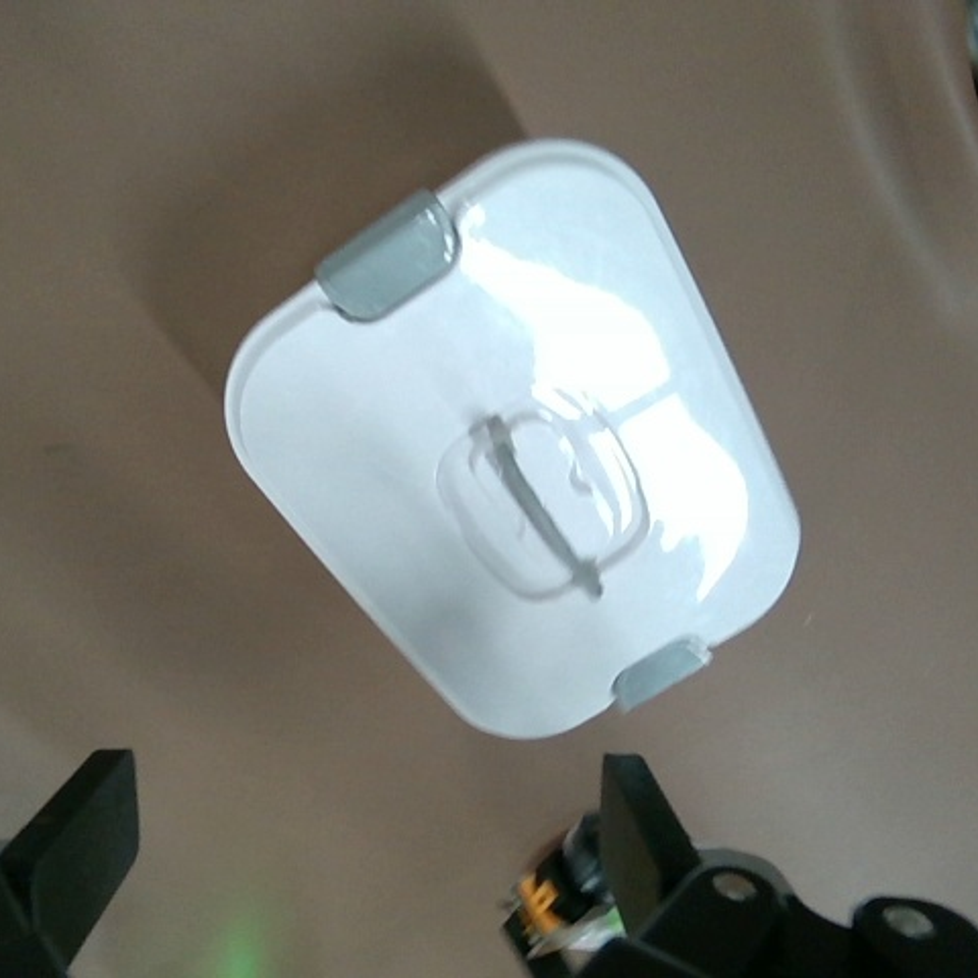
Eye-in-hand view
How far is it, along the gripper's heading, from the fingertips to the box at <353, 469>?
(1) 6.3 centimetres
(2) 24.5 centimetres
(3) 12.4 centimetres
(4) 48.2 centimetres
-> (2) 24.5 centimetres
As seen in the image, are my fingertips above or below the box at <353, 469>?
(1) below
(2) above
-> (1) below
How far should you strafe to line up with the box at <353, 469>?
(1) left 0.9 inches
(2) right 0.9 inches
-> (1) left 0.9 inches
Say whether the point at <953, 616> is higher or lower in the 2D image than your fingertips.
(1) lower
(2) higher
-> (2) higher
